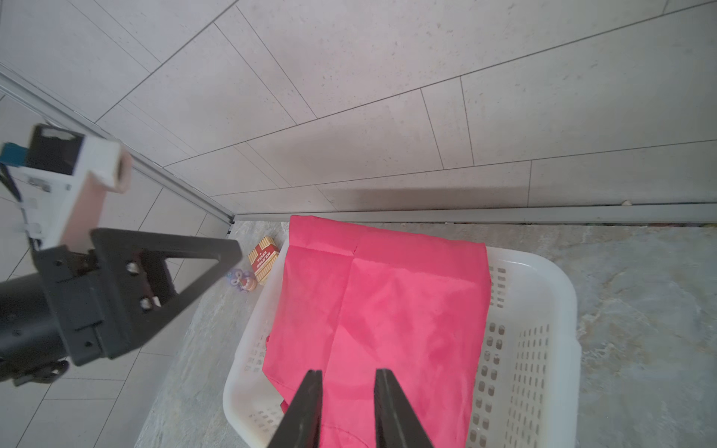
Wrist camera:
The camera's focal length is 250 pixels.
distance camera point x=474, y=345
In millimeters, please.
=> roughly 230 millimetres
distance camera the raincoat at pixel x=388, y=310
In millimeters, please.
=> roughly 273 millimetres
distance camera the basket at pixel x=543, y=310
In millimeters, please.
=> roughly 220 millimetres
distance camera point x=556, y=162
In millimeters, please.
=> roughly 277 millimetres
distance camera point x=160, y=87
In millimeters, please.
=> roughly 351 millimetres
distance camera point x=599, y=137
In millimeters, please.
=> roughly 242 millimetres
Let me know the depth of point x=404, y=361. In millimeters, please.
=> roughly 249 millimetres
